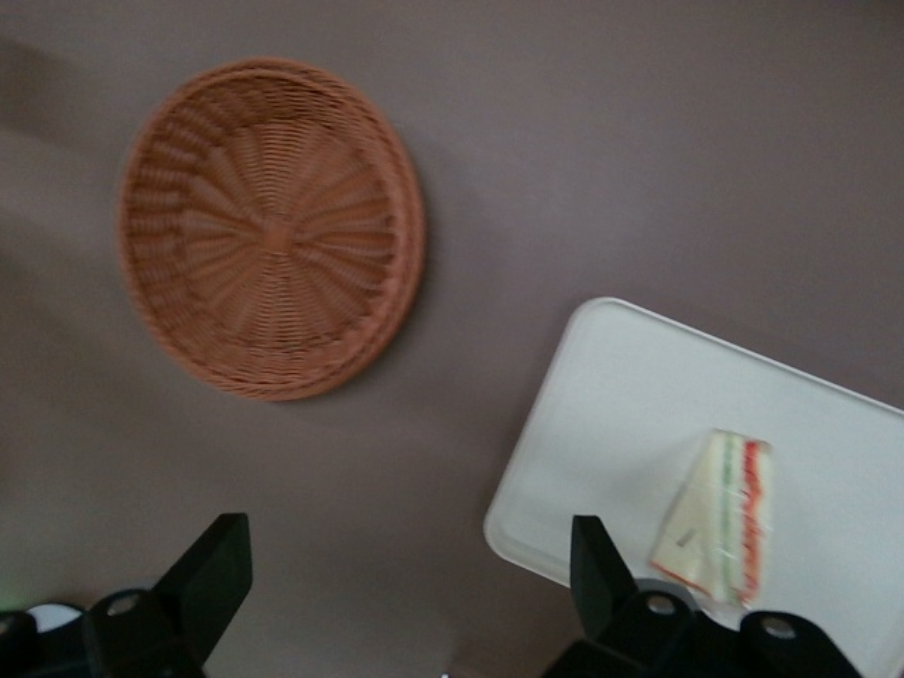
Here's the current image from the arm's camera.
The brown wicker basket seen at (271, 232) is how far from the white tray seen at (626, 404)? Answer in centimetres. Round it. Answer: The distance is about 37 centimeters.
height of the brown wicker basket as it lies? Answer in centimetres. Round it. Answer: Its top is 6 centimeters up.
